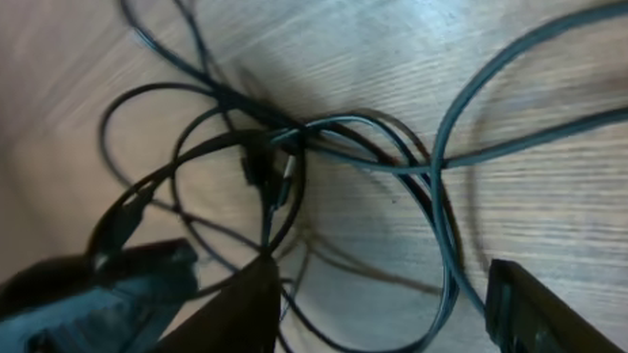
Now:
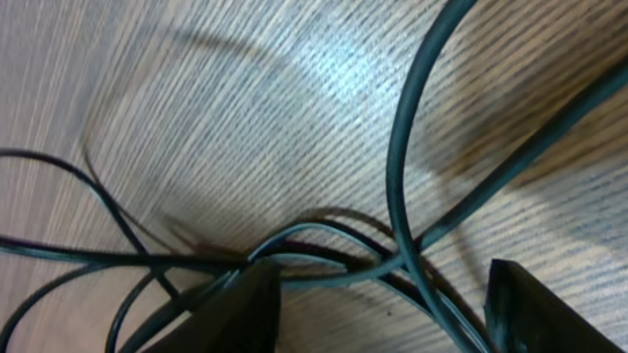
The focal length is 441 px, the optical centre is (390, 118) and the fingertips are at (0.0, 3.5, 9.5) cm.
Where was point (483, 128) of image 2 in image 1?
[523, 105]
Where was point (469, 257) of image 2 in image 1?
[471, 185]
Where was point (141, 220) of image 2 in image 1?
[219, 62]
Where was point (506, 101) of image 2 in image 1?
[548, 94]
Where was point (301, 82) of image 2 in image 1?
[404, 18]
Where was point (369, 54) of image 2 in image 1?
[465, 22]
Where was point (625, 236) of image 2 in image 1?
[582, 211]
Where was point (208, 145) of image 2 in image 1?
[304, 31]
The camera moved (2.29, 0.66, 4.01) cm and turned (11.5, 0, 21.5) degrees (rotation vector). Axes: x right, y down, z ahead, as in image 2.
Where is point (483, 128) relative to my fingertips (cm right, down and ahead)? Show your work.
In image 1: (523, 105)
Lens distortion: small
Without the rotation = (523, 105) rotated by (-11.5, 0, -21.5) degrees = (526, 144)
Shift in x = 526 - 483 = 43 px
Pixels from centre = 526 - 390 = 136 px
Depth = (focal length * move right - pixels from centre * move ahead) / shift = (441 * 2.29 - 136 * 4.01) / 43 = (1009.89 - 545.36) / 43 = 464.53 / 43 = 10.8 cm
Right of the camera = (x - centre x) * depth / focal length = (483 - 390) * 10.8 / 441 = 2.3 cm
Down from the camera = (y - centre y) * depth / focal length = (128 - 118) * 10.8 / 441 = 0.2 cm
Offset = (right, down, depth) - fingertips = (2.3, 0.2, 10.8) - (0.0, 3.5, 9.5) = (2.3, -3.3, 1.3) cm
Between the fingers? no
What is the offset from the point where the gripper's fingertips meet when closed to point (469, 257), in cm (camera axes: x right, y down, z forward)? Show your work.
In image 1: (471, 185)
Lens distortion: small
Without the rotation = (471, 185) rotated by (-11.5, 0, -21.5) degrees = (511, 241)
Shift in x = 511 - 469 = 42 px
Pixels from centre = 511 - 390 = 121 px
Depth = (focal length * move right - pixels from centre * move ahead) / shift = (441 * 2.29 - 121 * 4.01) / 42 = (1009.89 - 485.21) / 42 = 524.68 / 42 = 12.5 cm
Right of the camera = (x - centre x) * depth / focal length = (469 - 390) * 12.5 / 441 = 2.2 cm
Down from the camera = (y - centre y) * depth / focal length = (257 - 118) * 12.5 / 441 = 3.9 cm
Offset = (right, down, depth) - fingertips = (2.2, 3.9, 12.5) - (0.0, 3.5, 9.5) = (2.2, 0.4, 3.0) cm
Between the fingers? no
